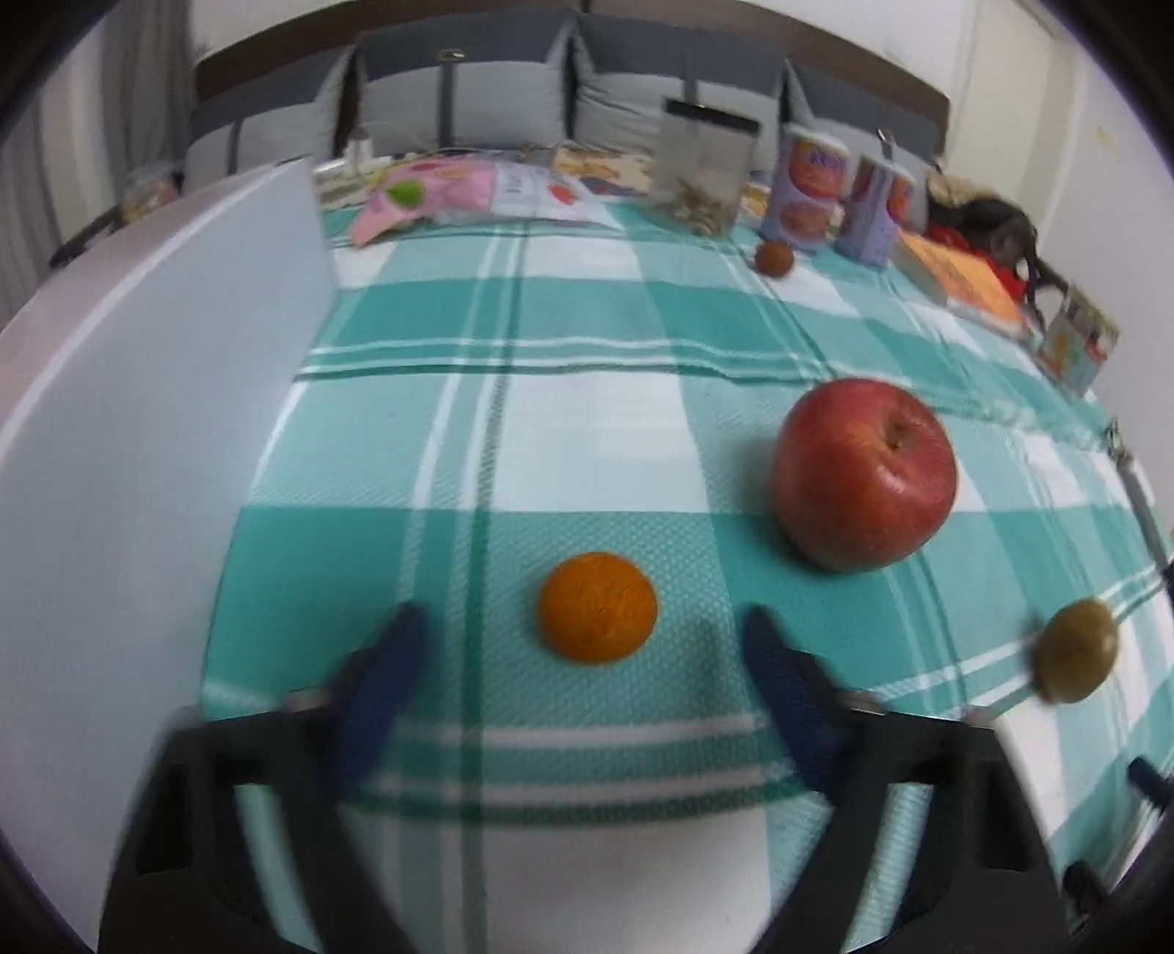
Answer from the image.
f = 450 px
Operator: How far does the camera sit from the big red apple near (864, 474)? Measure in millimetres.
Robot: 112 millimetres.
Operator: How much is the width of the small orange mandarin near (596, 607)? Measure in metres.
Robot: 0.032 metres.
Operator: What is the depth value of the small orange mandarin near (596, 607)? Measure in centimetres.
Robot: 11.1 centimetres.
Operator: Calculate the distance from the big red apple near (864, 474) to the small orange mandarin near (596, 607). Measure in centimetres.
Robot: 8.5 centimetres.
